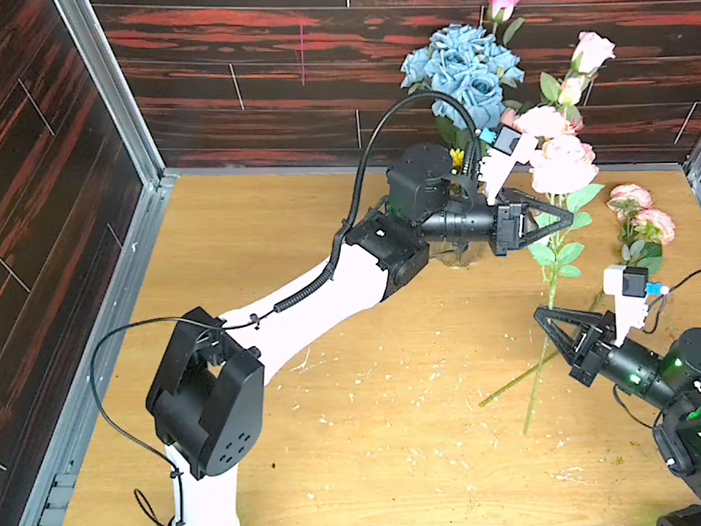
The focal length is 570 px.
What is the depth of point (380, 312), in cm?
101.4
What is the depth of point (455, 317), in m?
1.00
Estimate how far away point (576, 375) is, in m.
0.68
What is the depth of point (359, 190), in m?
0.72
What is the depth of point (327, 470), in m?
0.84
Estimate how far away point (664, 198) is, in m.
1.16
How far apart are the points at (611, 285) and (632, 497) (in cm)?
36.3
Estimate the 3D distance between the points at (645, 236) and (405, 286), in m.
0.63
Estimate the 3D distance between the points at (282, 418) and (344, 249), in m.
0.41
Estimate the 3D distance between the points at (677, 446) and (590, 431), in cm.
27.8
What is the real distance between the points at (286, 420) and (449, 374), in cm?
27.2
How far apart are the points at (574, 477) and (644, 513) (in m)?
0.10
